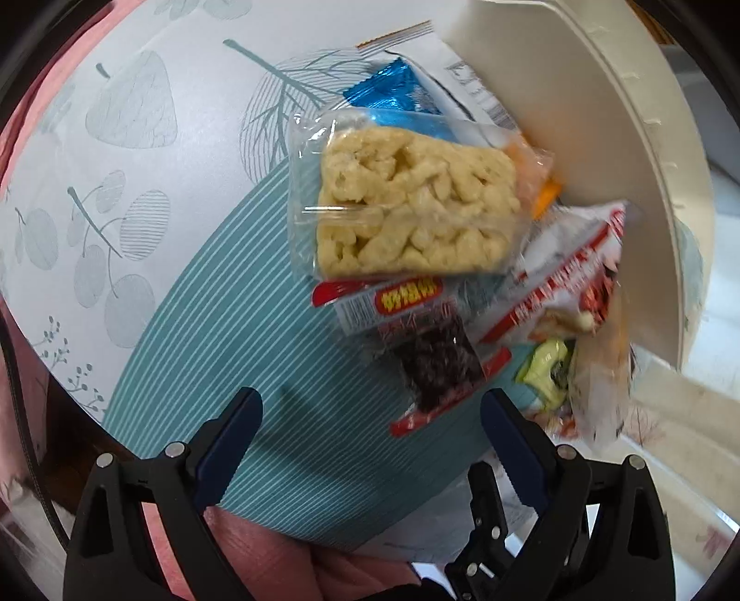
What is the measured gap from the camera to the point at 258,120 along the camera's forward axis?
10.0 cm

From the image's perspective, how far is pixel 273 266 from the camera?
4.69 inches

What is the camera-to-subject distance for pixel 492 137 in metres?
0.106

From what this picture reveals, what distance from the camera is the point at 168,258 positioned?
10.6 cm

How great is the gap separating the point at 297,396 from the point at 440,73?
0.575 feet

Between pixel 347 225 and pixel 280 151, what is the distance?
54 millimetres

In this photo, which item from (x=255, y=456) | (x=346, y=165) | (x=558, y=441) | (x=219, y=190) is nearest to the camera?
(x=346, y=165)

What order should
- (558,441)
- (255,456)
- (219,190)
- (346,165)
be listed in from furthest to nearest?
(558,441) > (255,456) > (219,190) > (346,165)

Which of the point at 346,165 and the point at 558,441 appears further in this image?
the point at 558,441

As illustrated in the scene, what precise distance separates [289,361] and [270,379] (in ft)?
0.046

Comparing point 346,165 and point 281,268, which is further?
point 281,268

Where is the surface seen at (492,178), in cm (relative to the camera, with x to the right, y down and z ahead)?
(4.5, -5.0, 8.9)

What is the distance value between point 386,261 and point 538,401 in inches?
6.27

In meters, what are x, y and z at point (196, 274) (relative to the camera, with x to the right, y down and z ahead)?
(-0.078, -0.018, 0.112)

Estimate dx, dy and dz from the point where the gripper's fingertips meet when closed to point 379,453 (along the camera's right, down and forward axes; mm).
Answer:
(7, 49, 26)

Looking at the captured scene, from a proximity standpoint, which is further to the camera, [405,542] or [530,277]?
[405,542]

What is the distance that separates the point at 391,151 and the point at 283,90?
0.072 m

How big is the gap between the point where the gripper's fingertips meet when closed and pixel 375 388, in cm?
1.5

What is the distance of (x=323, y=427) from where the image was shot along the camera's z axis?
0.144m

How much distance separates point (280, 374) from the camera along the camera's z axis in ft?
0.432

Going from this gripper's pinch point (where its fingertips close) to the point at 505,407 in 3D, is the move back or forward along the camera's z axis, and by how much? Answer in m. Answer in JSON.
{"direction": "back", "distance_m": 0.041}

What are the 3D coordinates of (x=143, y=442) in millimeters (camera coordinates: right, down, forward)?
(-140, 80, 122)

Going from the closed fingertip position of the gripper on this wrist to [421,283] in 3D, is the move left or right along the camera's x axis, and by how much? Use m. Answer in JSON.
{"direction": "right", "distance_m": 0.023}

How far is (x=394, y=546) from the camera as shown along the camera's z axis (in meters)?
0.194

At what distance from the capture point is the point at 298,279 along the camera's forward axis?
12.3 cm

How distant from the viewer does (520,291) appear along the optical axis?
0.387ft

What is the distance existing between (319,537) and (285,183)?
0.241 metres
